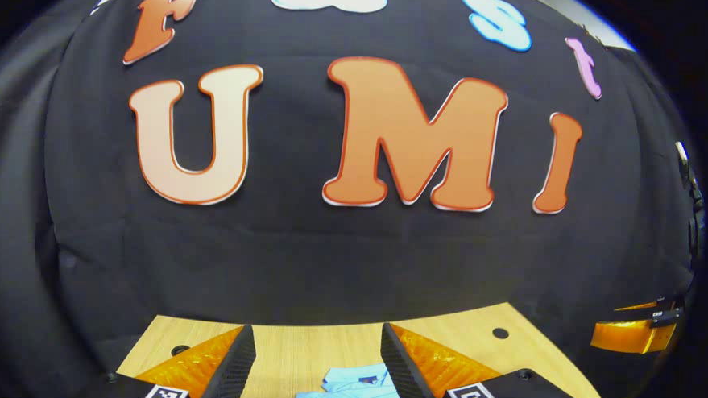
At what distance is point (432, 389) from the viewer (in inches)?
2.75

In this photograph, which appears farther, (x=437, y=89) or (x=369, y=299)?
(x=369, y=299)

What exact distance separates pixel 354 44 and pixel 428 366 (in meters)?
0.497

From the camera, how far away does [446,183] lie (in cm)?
46.5

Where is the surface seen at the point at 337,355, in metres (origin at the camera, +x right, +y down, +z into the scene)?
(-0.025, 0.412, 0.498)

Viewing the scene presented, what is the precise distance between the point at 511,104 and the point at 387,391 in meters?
0.706

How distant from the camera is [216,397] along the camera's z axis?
5.8cm

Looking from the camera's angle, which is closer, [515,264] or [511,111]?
[511,111]

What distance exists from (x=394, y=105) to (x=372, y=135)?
0.073 m

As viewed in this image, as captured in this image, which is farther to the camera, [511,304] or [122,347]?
[511,304]

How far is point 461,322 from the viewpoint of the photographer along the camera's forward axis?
0.628 m

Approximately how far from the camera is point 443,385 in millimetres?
71

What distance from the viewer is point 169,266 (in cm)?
49.0

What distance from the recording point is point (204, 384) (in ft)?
0.200

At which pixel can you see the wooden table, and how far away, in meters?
(294, 352), 0.495 meters

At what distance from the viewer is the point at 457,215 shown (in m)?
0.504

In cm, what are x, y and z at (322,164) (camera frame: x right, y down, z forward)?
(-5.5, -7.0, 45.4)

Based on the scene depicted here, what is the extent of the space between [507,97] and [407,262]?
46.9cm
